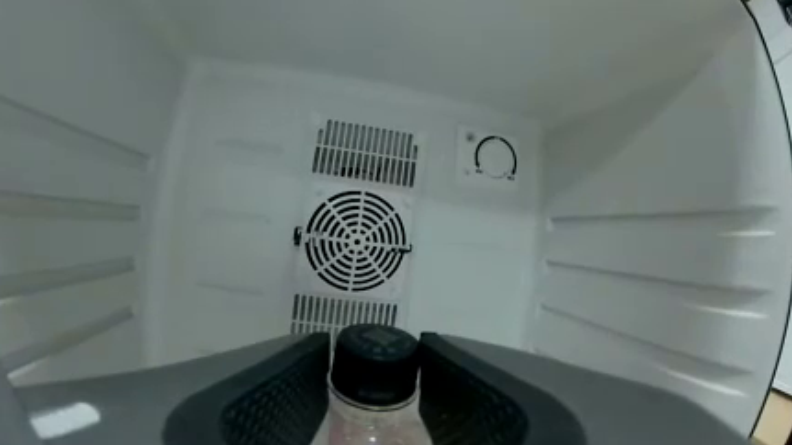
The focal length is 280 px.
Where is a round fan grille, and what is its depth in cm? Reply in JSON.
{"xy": [355, 238], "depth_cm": 22.7}
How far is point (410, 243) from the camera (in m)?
0.233
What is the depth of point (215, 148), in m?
0.215
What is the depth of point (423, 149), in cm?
24.1
